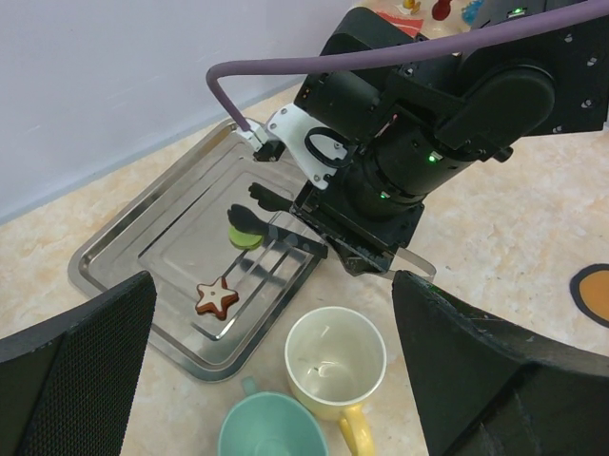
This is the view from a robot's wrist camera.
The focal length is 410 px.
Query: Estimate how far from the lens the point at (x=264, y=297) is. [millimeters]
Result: ~468 mm
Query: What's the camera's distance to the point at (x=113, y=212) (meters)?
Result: ~0.541 m
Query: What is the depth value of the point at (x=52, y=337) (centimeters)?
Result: ~8.2 cm
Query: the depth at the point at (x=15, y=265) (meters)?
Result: ~0.489 m
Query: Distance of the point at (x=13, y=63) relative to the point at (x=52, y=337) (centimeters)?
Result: ~51.4 cm
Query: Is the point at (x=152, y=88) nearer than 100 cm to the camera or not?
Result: Yes
